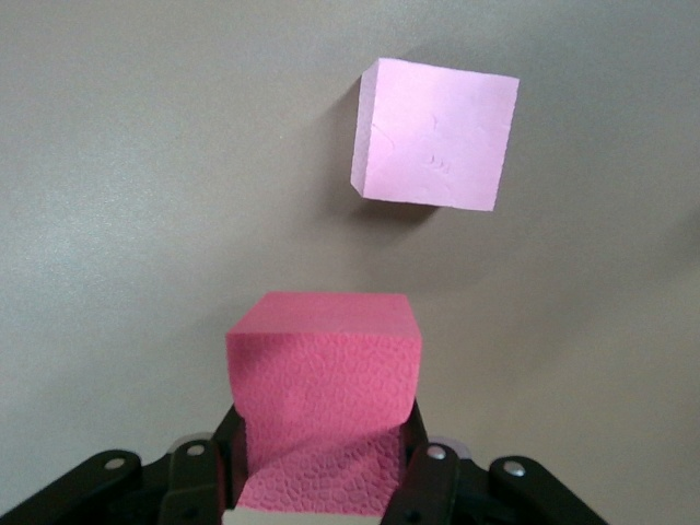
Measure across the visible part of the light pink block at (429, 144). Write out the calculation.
Actual span ~ 5.8 cm
Endpoints: (420, 203), (442, 67)
Span in the image = sqrt((442 - 420)**2 + (203 - 67)**2) = 138 px
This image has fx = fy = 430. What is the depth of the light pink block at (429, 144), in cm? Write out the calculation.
Distance from the camera = focal length * actual span / span in the image = 430 * 5.8 / 138 = 18.1 cm
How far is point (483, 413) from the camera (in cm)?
31.0
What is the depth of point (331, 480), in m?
0.128
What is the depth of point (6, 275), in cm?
24.1
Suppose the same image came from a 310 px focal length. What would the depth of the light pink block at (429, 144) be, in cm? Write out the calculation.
Distance from the camera = focal length * actual span / span in the image = 310 * 5.8 / 138 = 13.0 cm
